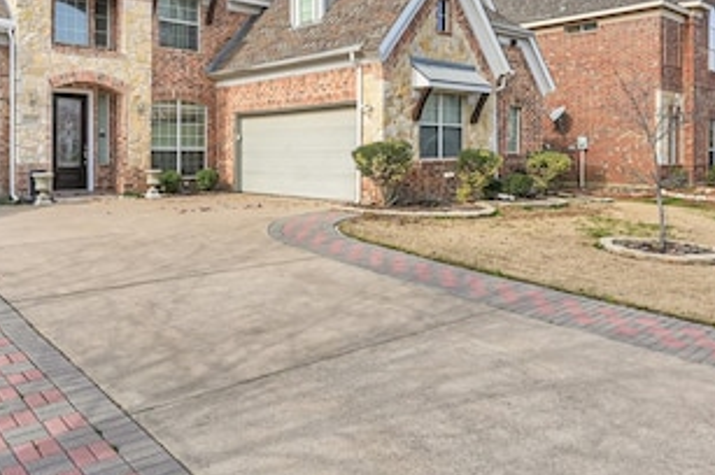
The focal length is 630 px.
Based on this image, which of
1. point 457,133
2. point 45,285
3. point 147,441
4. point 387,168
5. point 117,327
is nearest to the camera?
point 147,441

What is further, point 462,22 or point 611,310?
point 462,22

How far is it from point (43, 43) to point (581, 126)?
63.0 feet

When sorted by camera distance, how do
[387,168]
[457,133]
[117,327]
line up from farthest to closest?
[457,133] > [387,168] > [117,327]

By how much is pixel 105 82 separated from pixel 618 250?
14730 mm

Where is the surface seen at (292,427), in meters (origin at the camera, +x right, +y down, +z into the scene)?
(-0.40, 1.16, 4.00)

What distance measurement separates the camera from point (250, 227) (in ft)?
39.5

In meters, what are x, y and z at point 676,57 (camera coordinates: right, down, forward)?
(12.27, -6.97, 23.17)

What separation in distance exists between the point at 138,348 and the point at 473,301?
11.3 feet

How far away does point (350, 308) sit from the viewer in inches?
260

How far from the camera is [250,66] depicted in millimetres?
18335

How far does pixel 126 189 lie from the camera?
1866cm

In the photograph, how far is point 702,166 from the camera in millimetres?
24394

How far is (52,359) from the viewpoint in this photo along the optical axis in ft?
17.0

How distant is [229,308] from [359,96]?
10103 millimetres

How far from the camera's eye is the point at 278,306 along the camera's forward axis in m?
6.66

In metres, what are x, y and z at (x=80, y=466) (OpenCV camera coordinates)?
(-1.51, 1.24, 3.59)

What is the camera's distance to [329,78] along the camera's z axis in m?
16.5

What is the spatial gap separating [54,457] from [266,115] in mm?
15924

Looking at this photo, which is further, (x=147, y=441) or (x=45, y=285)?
(x=45, y=285)

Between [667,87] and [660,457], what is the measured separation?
74.0 feet

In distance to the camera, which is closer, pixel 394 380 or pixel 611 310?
pixel 394 380

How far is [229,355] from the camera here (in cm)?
526
